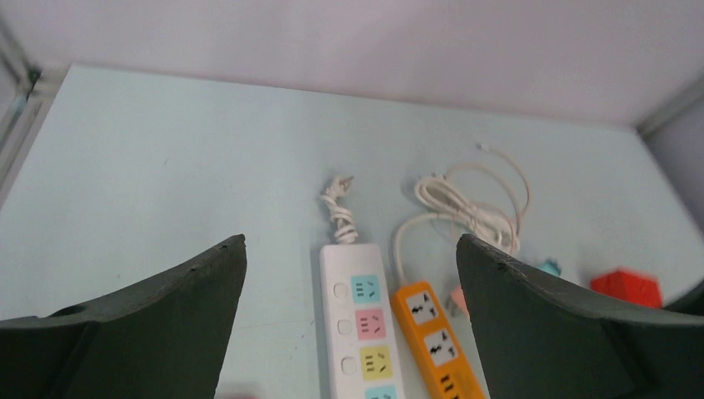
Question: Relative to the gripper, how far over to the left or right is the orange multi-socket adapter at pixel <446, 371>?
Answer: 4.2in right, approximately.

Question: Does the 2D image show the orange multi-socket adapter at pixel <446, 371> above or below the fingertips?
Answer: The orange multi-socket adapter at pixel <446, 371> appears below the fingertips in the 2D image.

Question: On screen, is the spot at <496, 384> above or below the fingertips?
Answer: In the picture, the spot at <496, 384> is below the fingertips.

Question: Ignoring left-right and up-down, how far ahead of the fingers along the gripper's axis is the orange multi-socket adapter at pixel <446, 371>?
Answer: The orange multi-socket adapter at pixel <446, 371> is 1.2in ahead.

